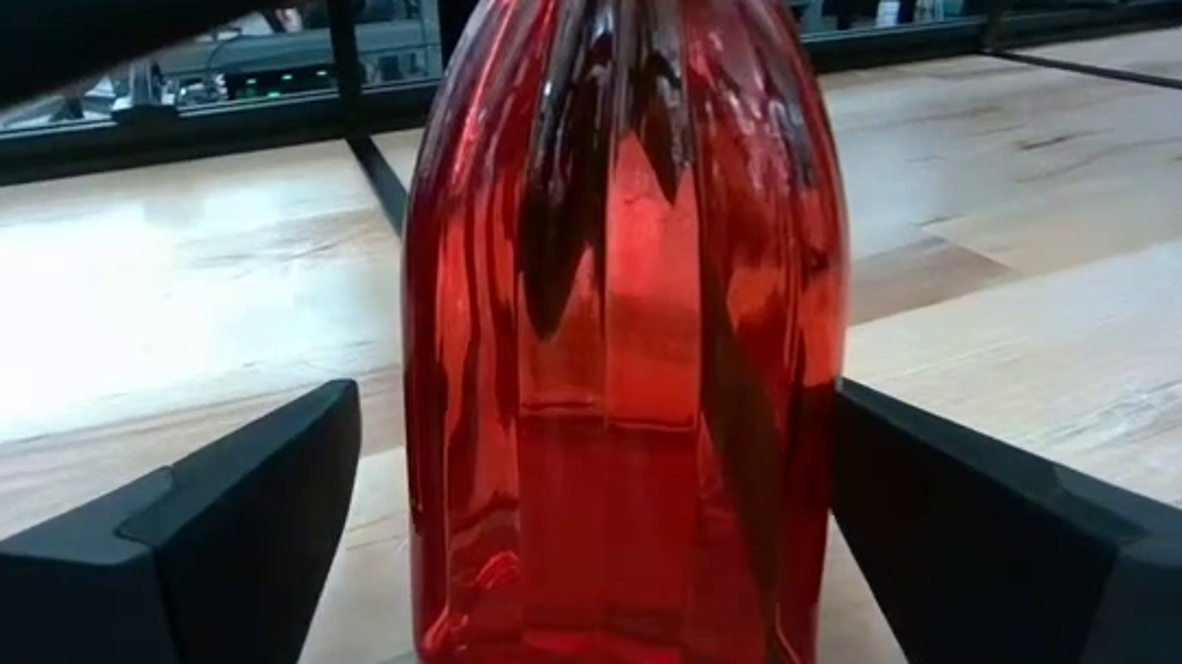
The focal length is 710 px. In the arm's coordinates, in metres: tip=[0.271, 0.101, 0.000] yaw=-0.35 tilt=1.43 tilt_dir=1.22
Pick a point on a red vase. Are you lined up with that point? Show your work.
Red vase: pixel (623, 243)
Where the gripper would land if lowered straight down: (583, 518)
Error right in the picture ≈ 0.000 m
Error up in the picture ≈ -0.021 m, ignoring height (the point only appears above the landing spot because of the viewpoint)
Picture right, in the arm's axes = (cos(yaw), sin(yaw)) = (cos(-0.35), sin(-0.35)) = (0.939, -0.343)
Picture up, in the arm's axes = (-sin(yaw), cos(yaw)) = (0.343, 0.939)
Move = error right · picture right + error up · picture up = 0.000 · (0.939, -0.343) + (-0.021) · (0.343, 0.939) = (-0.007, -0.020) m
New position = tip + move = (0.271, 0.101) + (-0.007, -0.020) = (0.264, 0.081) m
Length of the move = √((-0.007)² + (-0.020)²) = 0.021 m
Lined up (within 0.02 m)? 0.021 ≥ 0.02, so no
